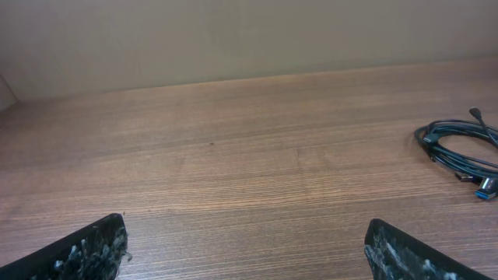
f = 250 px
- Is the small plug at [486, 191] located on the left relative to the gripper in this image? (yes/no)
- no
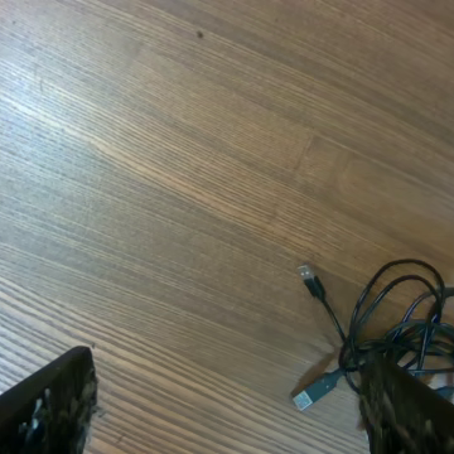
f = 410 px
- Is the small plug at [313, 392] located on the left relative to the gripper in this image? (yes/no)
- no
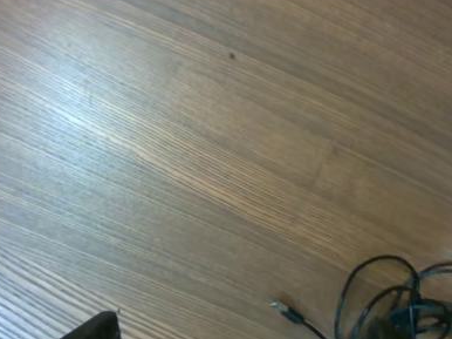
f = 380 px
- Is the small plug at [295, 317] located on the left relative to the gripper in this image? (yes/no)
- no
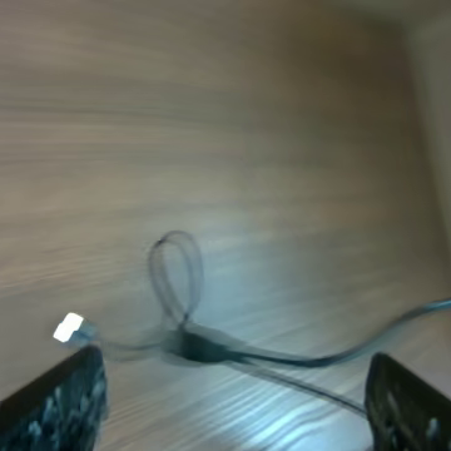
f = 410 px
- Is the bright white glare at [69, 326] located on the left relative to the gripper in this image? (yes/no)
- yes
